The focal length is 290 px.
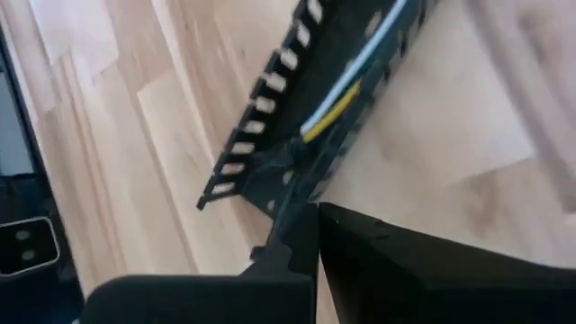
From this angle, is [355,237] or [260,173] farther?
[260,173]

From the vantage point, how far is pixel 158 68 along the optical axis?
226mm

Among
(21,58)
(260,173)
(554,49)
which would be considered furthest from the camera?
(21,58)

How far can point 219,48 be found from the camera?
20.5 cm

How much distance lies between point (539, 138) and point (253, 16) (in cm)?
17.7

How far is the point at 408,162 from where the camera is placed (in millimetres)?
162

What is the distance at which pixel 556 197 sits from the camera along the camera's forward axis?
13.8cm

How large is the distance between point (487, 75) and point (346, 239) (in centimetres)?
13.0

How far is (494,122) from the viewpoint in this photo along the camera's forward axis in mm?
146

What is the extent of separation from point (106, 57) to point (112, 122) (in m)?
0.056

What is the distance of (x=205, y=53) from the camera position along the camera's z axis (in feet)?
0.687

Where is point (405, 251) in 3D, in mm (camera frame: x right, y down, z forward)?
(23, 17, 57)

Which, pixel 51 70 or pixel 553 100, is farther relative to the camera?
pixel 51 70

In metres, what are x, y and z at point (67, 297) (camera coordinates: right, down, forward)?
(-0.212, 0.127, 0.275)

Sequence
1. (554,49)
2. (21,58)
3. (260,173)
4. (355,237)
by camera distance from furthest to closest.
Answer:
1. (21,58)
2. (260,173)
3. (554,49)
4. (355,237)

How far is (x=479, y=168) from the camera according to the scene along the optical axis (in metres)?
0.149

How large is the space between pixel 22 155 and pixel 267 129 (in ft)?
0.891

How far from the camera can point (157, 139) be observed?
230 millimetres

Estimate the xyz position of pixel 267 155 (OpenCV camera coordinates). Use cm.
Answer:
(-1.4, -0.6, 19.1)

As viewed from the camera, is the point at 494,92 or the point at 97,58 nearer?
the point at 494,92

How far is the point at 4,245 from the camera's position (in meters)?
0.238

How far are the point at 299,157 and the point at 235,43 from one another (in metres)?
0.093

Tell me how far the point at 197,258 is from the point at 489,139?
20.5 cm
